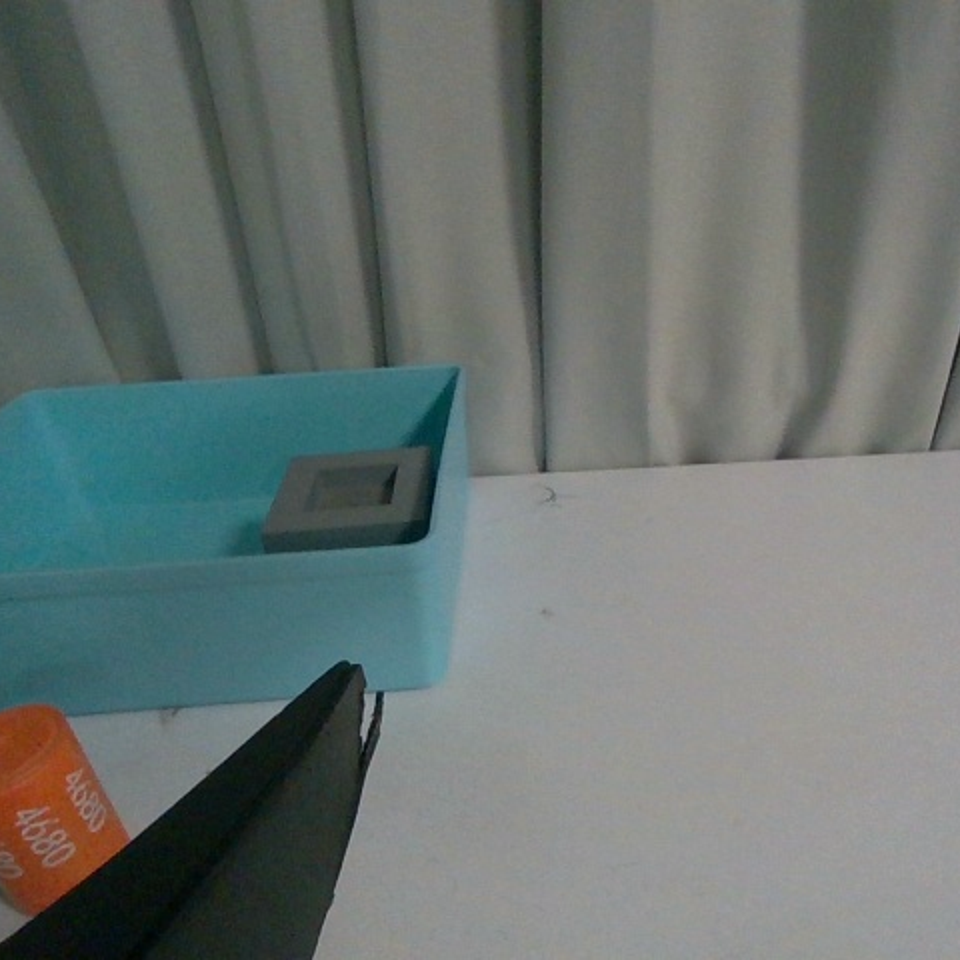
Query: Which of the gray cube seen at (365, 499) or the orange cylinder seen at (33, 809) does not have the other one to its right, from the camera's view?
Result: the gray cube
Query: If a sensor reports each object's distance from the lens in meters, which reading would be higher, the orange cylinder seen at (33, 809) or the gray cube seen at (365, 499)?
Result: the gray cube
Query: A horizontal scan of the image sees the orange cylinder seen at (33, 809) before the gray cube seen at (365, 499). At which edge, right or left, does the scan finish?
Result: right
